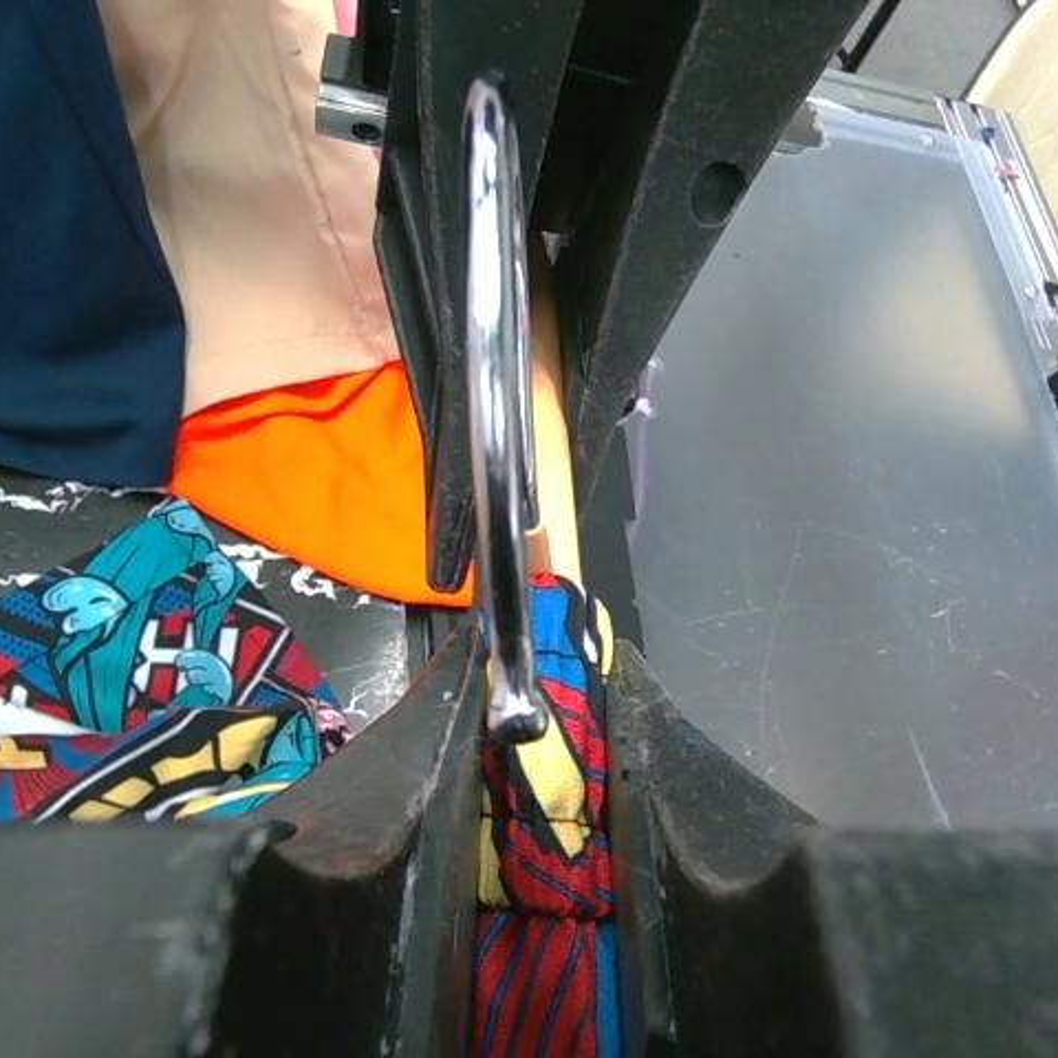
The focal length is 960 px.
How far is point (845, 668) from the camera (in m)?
0.567
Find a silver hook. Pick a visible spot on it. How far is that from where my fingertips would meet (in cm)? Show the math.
Where the fingertips would meet: pixel (545, 652), depth ≈ 14.9 cm
Silver hook: pixel (490, 142), depth ≈ 12.3 cm
Ahead = object depth − fingertip depth = 12.3 − 14.9 = -2.6 cm
Right of the fingertips ≈ -0.7 cm
Down from the fingertips ≈ -6.9 cm
Straight-line distance = √(ahead² + right² + down²) = √((-2.6)² + (-0.7)² + (-6.9)²) = 7.4 cm
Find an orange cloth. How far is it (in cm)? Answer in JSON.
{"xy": [300, 452], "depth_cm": 49.4}
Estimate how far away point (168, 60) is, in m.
0.404
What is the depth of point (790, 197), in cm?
74.2
